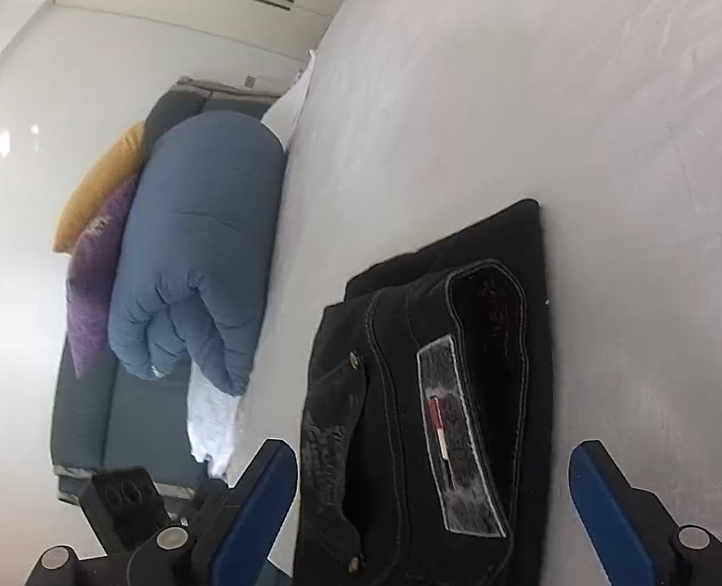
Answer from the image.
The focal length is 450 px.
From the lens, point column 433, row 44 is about 35.4 cm away.
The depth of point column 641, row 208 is 11.9 cm.
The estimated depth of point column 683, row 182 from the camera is 10.3 cm.
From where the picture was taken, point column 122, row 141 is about 113.8 cm away.
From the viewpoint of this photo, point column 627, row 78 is 13.1 cm away.
